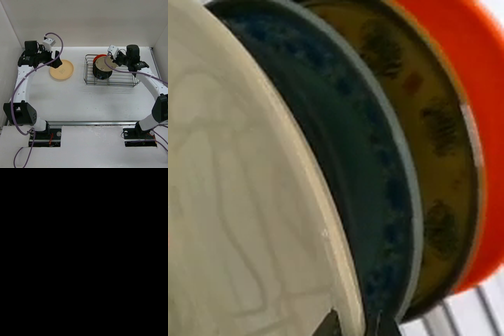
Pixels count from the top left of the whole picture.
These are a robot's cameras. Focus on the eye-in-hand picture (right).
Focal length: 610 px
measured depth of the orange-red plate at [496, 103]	23.0 centimeters
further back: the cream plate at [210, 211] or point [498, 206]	Point [498, 206]
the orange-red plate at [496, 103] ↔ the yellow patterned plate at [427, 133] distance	2.9 centimeters
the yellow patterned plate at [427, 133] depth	24.1 centimeters
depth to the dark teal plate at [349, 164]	21.0 centimeters
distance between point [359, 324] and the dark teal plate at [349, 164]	9.1 centimeters
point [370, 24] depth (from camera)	23.9 centimeters
